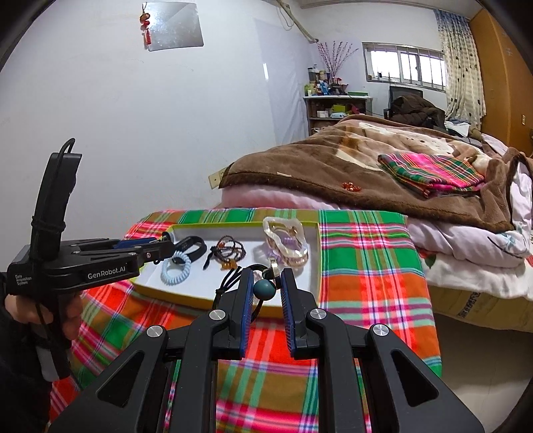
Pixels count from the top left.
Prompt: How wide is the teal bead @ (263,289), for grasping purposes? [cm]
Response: It measures about 1.2 cm.

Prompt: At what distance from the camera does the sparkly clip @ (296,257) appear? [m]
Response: Roughly 0.251 m from the viewpoint.

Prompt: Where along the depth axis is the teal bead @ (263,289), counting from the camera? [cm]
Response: Looks like 11.2 cm.

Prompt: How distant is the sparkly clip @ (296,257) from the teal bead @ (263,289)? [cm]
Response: Around 14.5 cm, point to point.

